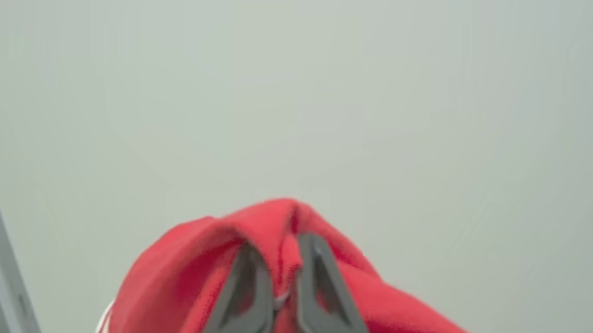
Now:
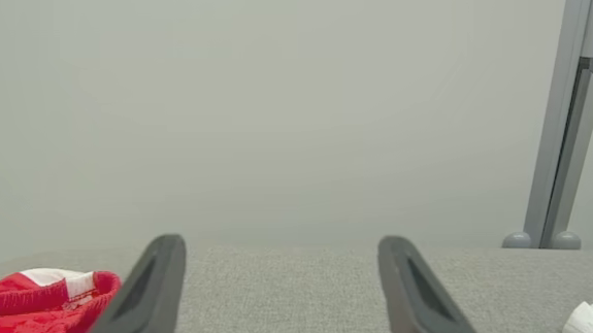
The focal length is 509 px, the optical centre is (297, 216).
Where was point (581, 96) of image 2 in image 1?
out of view
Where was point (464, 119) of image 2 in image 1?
out of view
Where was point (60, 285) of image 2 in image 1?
out of view
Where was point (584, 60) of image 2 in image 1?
out of view
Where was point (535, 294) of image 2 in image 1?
out of view
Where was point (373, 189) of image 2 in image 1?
out of view
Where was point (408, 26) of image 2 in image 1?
out of view
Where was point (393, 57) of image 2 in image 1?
out of view
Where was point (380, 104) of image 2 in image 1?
out of view
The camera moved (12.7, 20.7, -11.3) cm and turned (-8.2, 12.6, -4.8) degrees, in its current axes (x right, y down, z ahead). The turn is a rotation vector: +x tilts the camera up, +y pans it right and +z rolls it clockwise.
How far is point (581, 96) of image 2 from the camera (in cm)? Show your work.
In image 1: out of view, so can't triangulate
Depth: about 66.3 cm
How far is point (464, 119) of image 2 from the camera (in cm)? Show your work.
In image 1: out of view, so can't triangulate
Depth: about 67.7 cm
